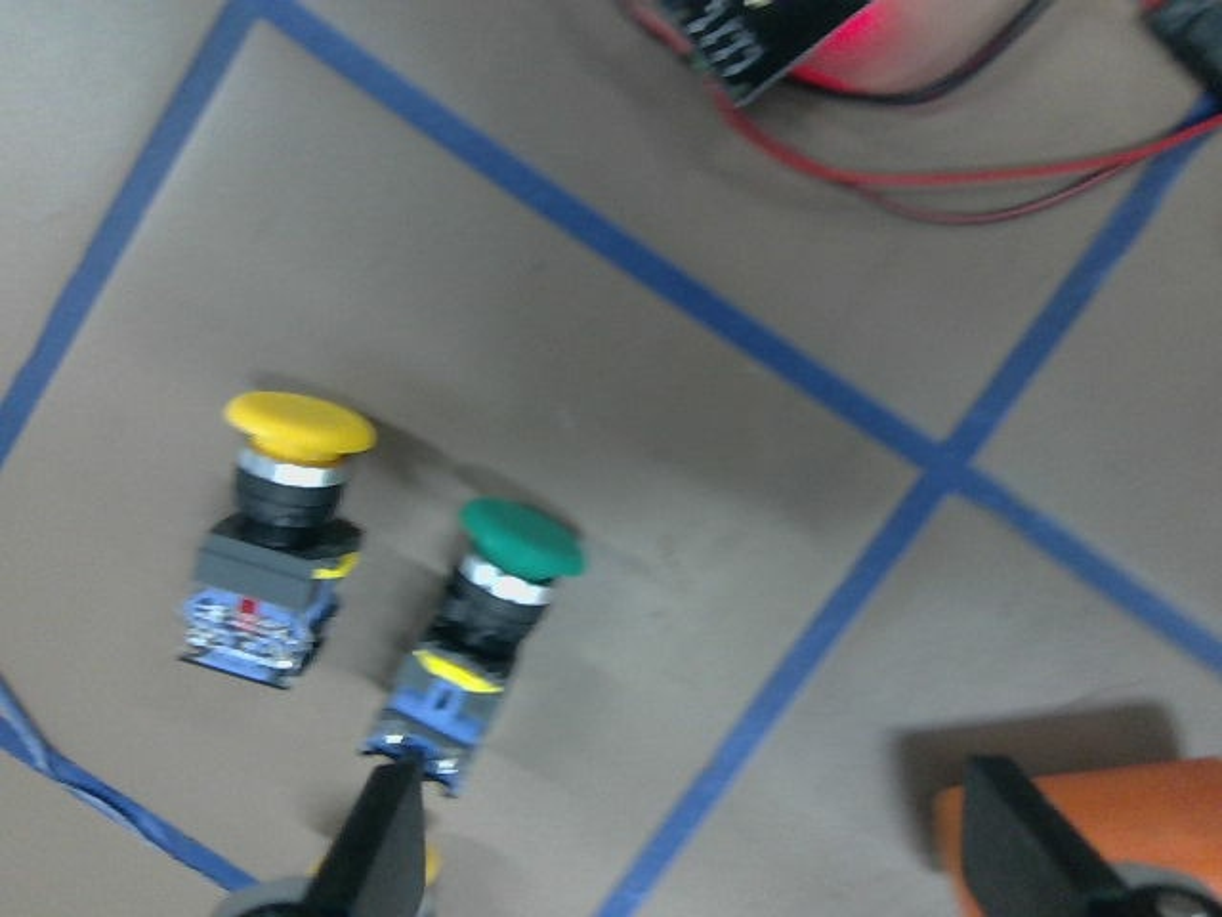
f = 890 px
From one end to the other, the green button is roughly 3.8 centimeters.
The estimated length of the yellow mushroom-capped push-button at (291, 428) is 3.9 centimeters.
